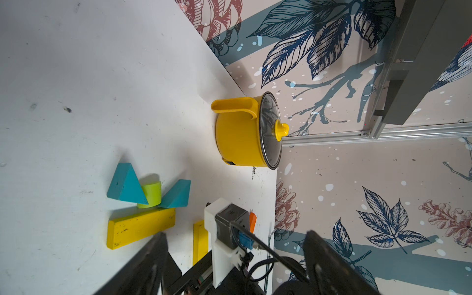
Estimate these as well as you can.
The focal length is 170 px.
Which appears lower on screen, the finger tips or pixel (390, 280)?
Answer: Pixel (390, 280).
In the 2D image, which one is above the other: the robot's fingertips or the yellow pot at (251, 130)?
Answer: The yellow pot at (251, 130).
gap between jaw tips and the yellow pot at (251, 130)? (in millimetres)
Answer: 259
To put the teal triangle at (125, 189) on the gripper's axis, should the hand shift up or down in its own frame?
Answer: down
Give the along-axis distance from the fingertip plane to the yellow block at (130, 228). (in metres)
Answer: 0.080
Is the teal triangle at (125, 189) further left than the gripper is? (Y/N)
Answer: Y.
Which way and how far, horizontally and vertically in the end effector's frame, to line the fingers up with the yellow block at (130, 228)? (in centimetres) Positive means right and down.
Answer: [-13.3, 9.7]
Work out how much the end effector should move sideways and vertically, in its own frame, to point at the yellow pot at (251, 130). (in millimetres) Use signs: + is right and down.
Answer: [34, 43]
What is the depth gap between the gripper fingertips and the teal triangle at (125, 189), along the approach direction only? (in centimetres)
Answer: 8.9
